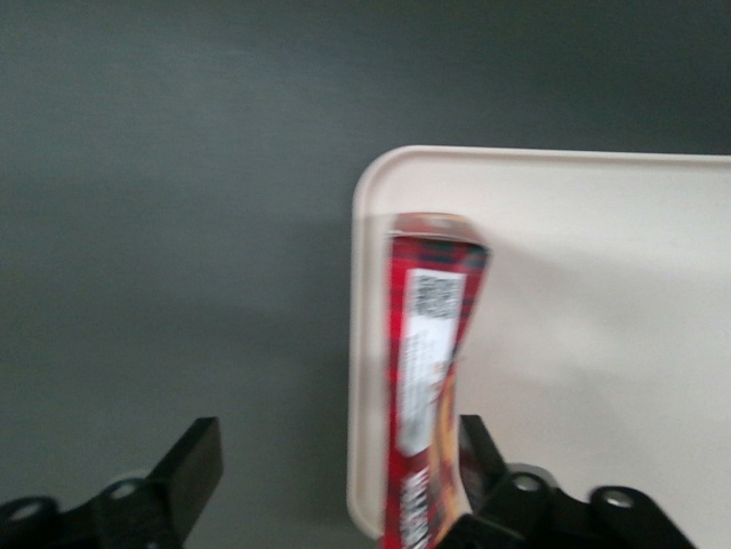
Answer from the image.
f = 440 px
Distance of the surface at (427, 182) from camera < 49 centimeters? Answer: yes
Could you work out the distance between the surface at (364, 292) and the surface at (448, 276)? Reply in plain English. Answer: The surface at (364, 292) and the surface at (448, 276) sit about 0.117 meters from each other.
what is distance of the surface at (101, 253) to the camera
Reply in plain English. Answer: Looking through the camera, the surface at (101, 253) is about 0.286 meters away.
